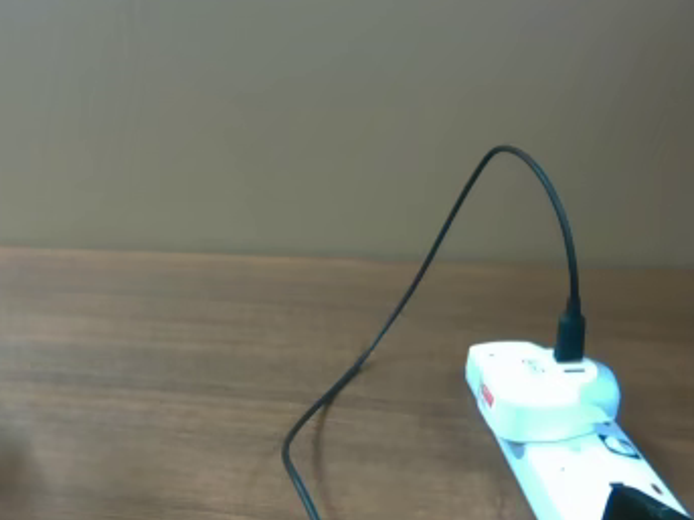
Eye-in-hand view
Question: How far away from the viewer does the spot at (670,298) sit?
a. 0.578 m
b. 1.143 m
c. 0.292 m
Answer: a. 0.578 m

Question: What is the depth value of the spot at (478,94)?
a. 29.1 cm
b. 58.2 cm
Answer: b. 58.2 cm

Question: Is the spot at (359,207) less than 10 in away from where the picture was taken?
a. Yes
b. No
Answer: b. No

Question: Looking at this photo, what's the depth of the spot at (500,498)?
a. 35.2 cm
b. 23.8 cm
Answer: a. 35.2 cm

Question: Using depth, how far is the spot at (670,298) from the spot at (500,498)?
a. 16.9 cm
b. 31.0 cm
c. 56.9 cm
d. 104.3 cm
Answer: b. 31.0 cm

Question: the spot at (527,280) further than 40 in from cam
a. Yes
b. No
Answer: b. No

